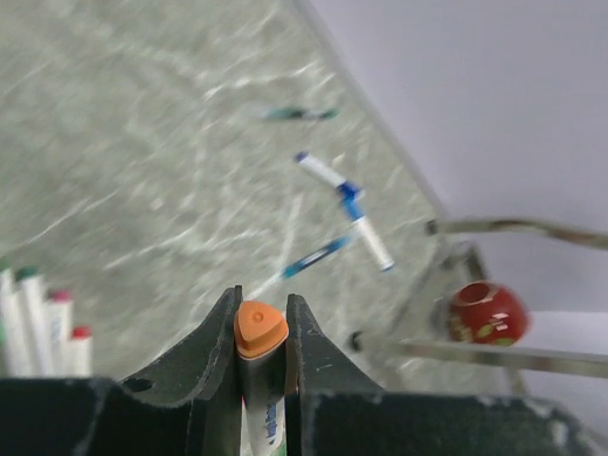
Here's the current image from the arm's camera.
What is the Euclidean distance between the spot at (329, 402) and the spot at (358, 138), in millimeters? 573 mm
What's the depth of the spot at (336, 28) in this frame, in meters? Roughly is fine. 0.55 m
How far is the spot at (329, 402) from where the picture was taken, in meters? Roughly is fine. 0.03 m
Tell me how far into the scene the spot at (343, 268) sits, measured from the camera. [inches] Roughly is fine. 21 in
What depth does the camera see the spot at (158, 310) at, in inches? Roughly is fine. 14 in
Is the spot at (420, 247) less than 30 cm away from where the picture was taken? no
